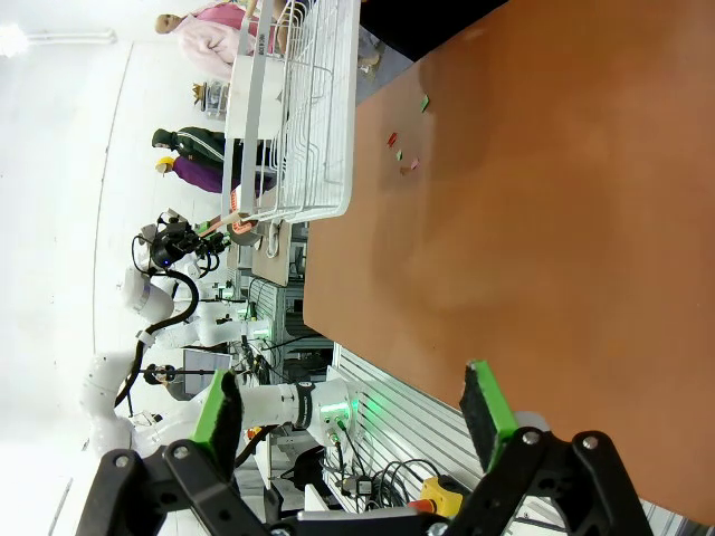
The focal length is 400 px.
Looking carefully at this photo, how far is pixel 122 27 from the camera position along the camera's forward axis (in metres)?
2.662

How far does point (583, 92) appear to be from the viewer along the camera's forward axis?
38.2 cm

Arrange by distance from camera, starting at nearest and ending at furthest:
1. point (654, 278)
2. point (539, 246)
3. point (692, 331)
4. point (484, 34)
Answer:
1. point (692, 331)
2. point (654, 278)
3. point (539, 246)
4. point (484, 34)

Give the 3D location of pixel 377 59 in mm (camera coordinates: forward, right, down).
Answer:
(2392, 123, -1416)

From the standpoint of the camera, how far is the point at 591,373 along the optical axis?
363mm

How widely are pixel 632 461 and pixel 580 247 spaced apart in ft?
0.763

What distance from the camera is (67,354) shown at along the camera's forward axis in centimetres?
272.2

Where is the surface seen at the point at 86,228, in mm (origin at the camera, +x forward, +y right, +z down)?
(2776, -2222, -389)

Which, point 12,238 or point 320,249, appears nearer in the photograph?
point 320,249

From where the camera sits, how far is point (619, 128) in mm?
341

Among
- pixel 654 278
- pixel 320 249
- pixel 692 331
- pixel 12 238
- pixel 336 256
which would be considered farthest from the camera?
pixel 12 238

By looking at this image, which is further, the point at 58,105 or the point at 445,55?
the point at 58,105

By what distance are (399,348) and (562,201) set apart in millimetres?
426

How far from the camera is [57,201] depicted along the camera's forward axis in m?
2.651

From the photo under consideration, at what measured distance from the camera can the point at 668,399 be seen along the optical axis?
274 millimetres

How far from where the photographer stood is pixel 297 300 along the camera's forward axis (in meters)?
2.110

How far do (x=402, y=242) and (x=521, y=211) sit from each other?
1.037 ft

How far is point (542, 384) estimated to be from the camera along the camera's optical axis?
1.393ft

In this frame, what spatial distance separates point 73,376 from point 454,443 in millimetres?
3335

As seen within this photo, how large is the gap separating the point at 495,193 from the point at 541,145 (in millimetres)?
102

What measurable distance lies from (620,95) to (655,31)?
0.288 ft

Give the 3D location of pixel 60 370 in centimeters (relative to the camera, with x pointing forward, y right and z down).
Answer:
(269.1, -250.3, 79.4)

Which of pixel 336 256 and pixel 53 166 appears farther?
pixel 53 166
